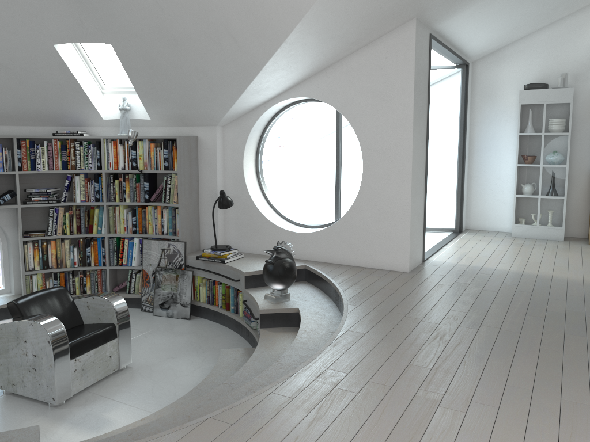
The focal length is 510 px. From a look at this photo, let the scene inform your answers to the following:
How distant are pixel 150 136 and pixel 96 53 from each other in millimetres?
14531

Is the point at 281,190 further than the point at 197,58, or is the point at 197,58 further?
the point at 281,190

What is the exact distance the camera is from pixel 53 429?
354cm

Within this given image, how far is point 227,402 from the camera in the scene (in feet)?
9.42

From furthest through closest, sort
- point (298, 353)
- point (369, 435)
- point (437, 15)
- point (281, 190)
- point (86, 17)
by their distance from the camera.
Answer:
point (281, 190) → point (437, 15) → point (86, 17) → point (298, 353) → point (369, 435)

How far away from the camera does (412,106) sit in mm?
4896

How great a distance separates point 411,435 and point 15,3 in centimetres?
460

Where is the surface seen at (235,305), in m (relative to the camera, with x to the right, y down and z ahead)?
(-0.63, 1.05, 5.40)

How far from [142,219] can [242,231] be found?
1.21 metres

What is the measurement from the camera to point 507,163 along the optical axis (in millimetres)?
7345

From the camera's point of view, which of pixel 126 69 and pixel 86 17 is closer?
pixel 86 17

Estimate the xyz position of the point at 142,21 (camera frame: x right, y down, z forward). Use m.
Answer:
(-1.34, -1.62, 4.47)

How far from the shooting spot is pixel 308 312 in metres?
4.42

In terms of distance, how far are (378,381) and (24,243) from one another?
4832 mm

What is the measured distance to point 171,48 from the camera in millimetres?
4726

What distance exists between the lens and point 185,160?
5.83m

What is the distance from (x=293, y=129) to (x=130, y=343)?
108ft

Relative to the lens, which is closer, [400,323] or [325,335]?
[400,323]

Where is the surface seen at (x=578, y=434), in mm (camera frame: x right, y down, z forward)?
(1250, 1010, 2254)

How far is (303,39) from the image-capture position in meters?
4.34

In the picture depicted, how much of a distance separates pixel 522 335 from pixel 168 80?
3996mm

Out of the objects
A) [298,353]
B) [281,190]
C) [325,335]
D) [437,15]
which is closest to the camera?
[298,353]

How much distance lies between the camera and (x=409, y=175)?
4.98m
